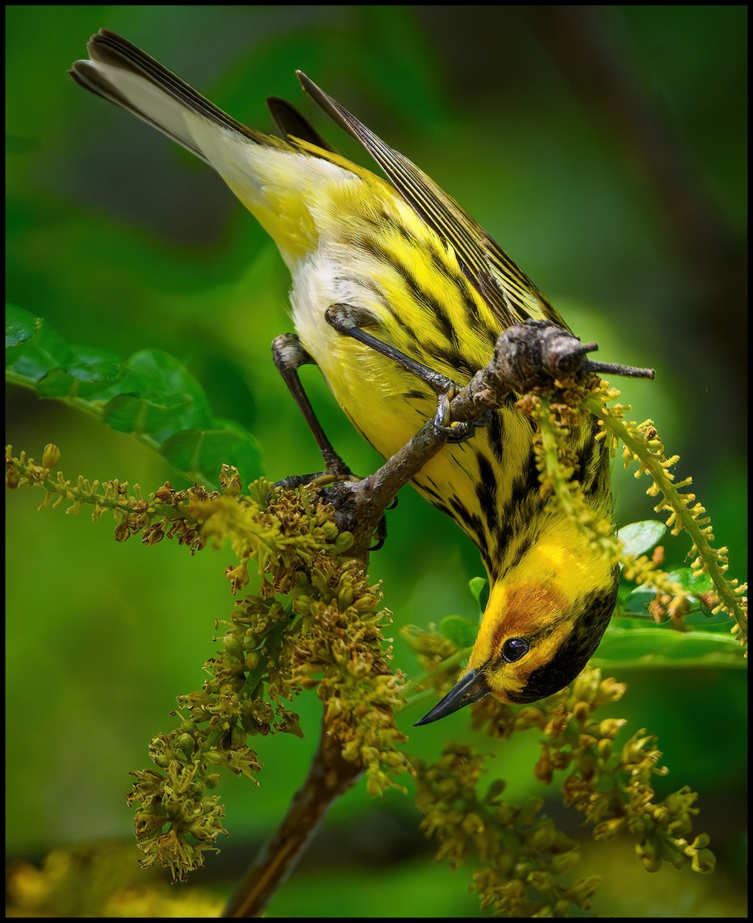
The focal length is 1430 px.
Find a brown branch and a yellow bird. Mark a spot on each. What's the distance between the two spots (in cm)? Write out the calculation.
Brown branch: pixel (466, 407), depth ≈ 19.4 cm
Yellow bird: pixel (426, 323), depth ≈ 24.9 cm
Difference in the image plane ≈ 1.7 cm
Depth difference = 24.9 - 19.4 = 5.5 cm
Distance = √(difference in the image plane² + depth difference²) = √(1.7² + 5.5²) = 5.8 cm
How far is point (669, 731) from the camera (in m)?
0.275
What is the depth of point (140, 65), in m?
0.258
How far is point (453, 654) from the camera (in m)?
0.228
